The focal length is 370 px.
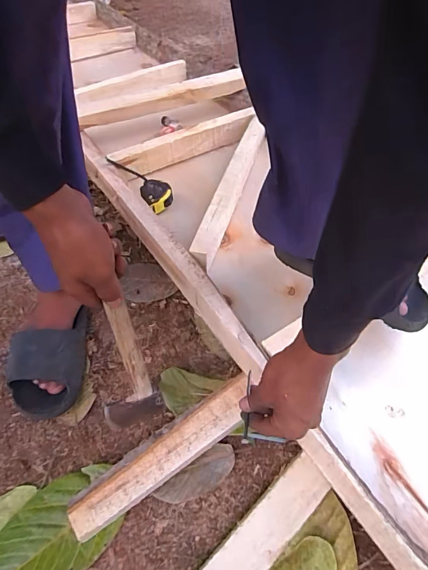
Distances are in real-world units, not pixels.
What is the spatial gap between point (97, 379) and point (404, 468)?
0.475 meters

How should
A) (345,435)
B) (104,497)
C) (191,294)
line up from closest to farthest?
(104,497) → (345,435) → (191,294)

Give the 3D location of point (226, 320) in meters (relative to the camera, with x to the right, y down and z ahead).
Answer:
(0.019, 0.055, 0.562)

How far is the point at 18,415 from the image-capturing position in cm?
57.6

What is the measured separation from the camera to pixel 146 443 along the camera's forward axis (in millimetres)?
509

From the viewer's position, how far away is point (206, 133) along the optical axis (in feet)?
2.957

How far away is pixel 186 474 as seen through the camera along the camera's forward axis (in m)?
0.524

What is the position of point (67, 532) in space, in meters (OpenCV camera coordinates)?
(-0.191, 0.322, 0.477)

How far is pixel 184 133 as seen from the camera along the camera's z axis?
873 mm

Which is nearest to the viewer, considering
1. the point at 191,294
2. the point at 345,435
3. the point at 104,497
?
the point at 104,497

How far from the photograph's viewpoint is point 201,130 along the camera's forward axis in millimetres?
890

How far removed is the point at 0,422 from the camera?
1.883 feet

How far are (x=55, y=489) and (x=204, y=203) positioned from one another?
62.5cm

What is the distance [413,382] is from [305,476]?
226mm

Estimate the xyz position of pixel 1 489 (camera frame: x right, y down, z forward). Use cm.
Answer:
(-29.7, 28.7, 51.3)

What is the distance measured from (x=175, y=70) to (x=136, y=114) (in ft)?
1.116

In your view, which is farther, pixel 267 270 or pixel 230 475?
pixel 267 270

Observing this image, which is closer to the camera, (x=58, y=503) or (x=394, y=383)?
(x=58, y=503)

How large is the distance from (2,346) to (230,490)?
0.459 m

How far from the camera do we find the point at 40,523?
1.569 ft

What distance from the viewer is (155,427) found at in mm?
574

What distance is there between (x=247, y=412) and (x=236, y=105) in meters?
0.890
